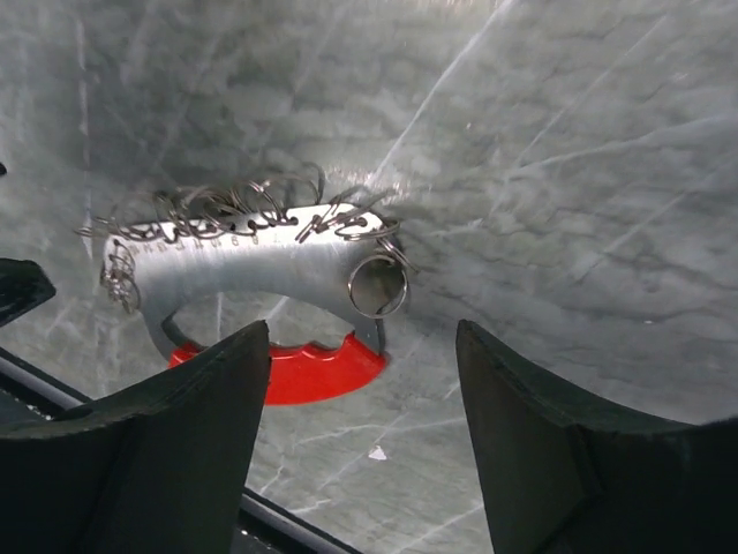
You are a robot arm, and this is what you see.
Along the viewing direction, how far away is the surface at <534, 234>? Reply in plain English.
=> Relative to the camera, the surface at <534, 234> sits at a depth of 149 mm.
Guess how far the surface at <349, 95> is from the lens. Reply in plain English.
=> The surface at <349, 95> sits 153 mm from the camera.
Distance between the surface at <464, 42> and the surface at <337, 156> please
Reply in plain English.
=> The surface at <337, 156> lies at a distance from the surface at <464, 42> of about 56 mm.
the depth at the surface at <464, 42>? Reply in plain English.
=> From where the picture was taken, the surface at <464, 42> is about 135 mm away.
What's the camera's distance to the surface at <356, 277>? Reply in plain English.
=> The surface at <356, 277> lies at roughly 179 mm from the camera.
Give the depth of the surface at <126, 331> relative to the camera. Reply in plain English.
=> From where the picture was taken, the surface at <126, 331> is about 243 mm away.
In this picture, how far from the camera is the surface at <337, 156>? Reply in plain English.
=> The camera sees the surface at <337, 156> at a depth of 163 mm.
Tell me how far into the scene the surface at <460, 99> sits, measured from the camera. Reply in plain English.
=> The surface at <460, 99> sits 142 mm from the camera.
